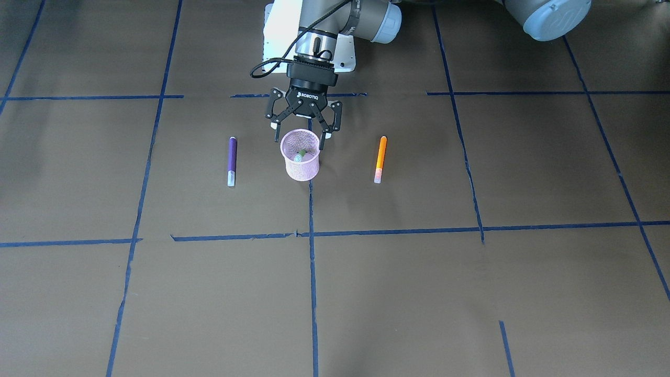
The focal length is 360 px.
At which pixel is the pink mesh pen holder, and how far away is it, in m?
(301, 147), 0.906 m
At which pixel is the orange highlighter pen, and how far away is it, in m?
(382, 148), 0.926 m
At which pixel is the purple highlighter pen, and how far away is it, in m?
(232, 154), 0.904 m
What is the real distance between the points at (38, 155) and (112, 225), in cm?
28.3
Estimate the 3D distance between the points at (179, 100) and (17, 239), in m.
0.484
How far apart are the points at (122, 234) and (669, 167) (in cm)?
138.8
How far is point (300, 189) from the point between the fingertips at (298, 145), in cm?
16.4
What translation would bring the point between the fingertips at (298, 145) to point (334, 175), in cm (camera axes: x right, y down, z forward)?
7.4, 5.5, 15.0
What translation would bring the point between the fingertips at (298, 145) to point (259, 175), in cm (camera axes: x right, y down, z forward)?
-11.2, 5.5, 14.4
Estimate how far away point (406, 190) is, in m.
0.890
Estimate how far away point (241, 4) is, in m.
1.124
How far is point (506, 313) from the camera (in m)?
0.781
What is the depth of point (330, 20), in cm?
64.4
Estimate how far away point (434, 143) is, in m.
0.957
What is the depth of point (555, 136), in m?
0.975
